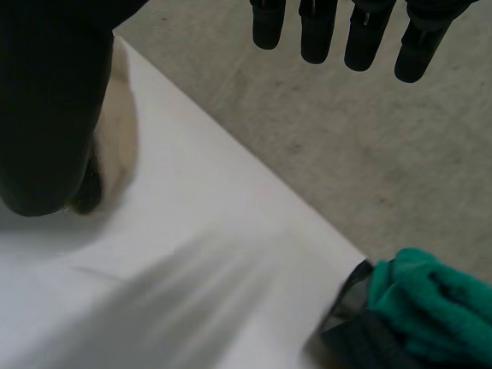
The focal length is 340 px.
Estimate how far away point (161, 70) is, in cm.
79.0
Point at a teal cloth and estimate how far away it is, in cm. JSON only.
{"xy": [453, 318], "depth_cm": 23.4}
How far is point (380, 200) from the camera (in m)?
0.66
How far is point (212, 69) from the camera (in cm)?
74.3
